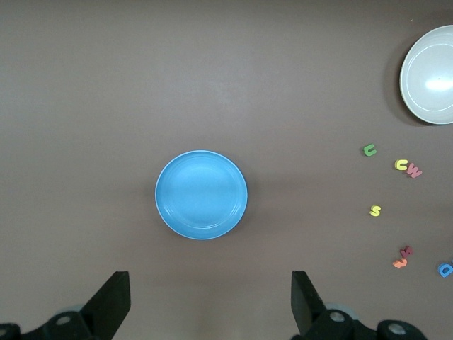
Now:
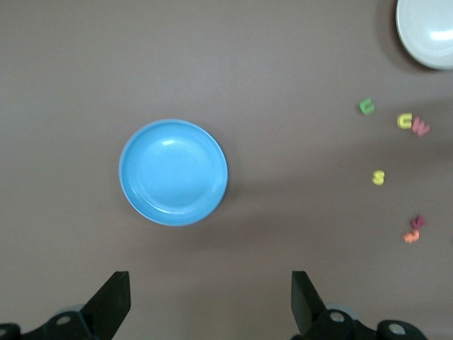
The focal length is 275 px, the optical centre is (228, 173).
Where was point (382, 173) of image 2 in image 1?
[378, 208]
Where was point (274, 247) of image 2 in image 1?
[281, 263]
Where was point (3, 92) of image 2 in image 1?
[63, 116]
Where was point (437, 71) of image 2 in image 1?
[431, 125]
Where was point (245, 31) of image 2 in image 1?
[272, 80]
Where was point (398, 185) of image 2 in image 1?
[391, 218]
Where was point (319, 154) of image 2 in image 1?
[326, 187]
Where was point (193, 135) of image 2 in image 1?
[220, 164]
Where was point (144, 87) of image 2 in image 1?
[182, 120]
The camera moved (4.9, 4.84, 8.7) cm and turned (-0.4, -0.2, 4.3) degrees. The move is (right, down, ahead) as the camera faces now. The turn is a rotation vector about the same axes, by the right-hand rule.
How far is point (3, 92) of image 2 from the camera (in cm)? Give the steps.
In image 1: (63, 116)
Lens distortion: small
Without the rotation = (63, 116) rotated by (0.4, 0.2, -4.3) degrees = (60, 127)
Disparity in x = 60 - 3 = 57 px
Pixels from centre = 60 - 228 = -168 px
Depth = (focal length * move right - pixels from centre * move ahead) / disparity = (275 * 4.9 - (-168) * 8.7) / 57 = (1347.5 - (-1461.6)) / 57 = 2809.1 / 57 = 49.3 cm
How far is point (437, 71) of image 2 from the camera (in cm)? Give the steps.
In image 1: (431, 125)
Lens distortion: small
Without the rotation = (431, 125) rotated by (0.4, 0.2, -4.3) degrees = (429, 108)
Disparity in y = 108 - 71 = 37 px
Pixels from centre = 108 - 173 = -65 px
Depth = (focal length * move down - pixels from centre * move ahead) / disparity = (275 * 4.84 - (-65) * 8.7) / 37 = (1331 - (-565.5)) / 37 = 1896.5 / 37 = 51.3 cm
